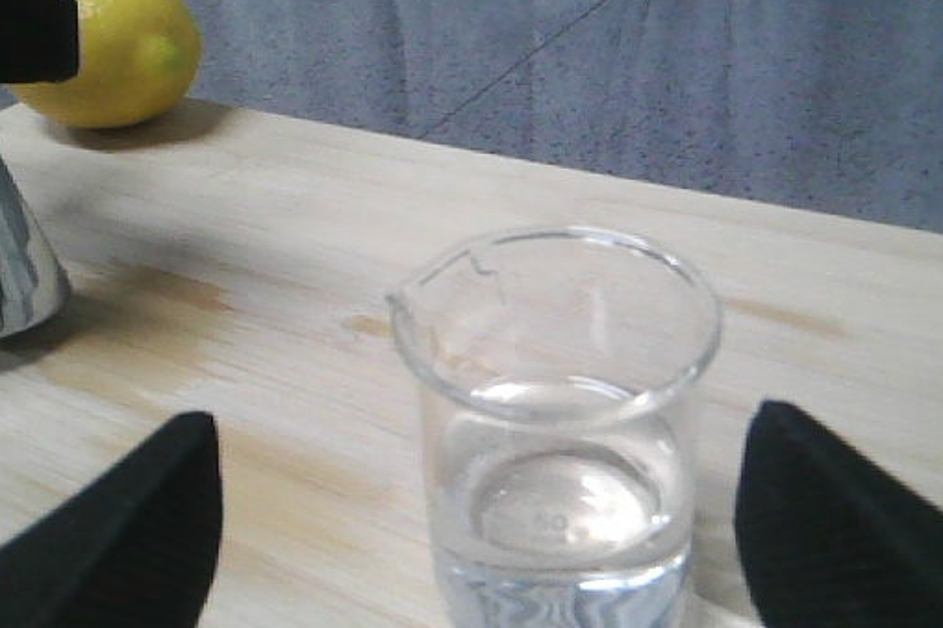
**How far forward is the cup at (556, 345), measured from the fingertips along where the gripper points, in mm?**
~37 mm

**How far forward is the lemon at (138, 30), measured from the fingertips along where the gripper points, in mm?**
~227 mm

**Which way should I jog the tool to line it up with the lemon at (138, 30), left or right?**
Left

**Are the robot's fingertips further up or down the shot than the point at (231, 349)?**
Down

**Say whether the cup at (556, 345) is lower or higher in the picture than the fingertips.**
Higher

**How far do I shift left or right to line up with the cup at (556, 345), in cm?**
Right by 1.1 cm

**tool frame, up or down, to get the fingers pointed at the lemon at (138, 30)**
Up

